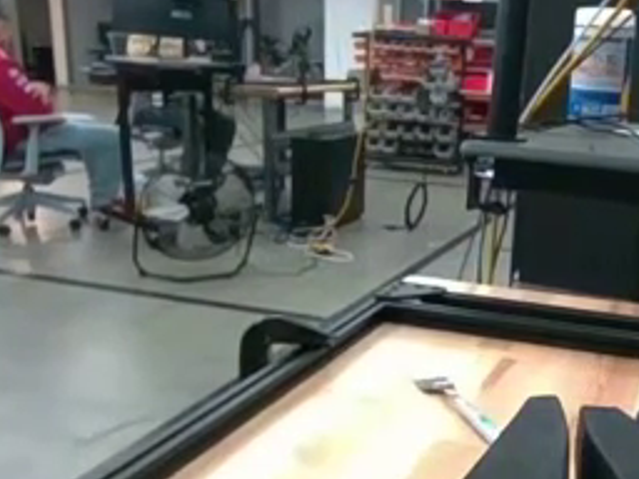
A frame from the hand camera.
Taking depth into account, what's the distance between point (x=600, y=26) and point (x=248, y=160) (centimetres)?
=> ~292.0cm.
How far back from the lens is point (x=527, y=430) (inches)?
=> ~3.6in.
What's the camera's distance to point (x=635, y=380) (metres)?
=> ~0.651m.
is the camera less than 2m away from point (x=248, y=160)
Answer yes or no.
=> No.
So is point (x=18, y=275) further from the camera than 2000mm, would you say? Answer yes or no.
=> Yes.
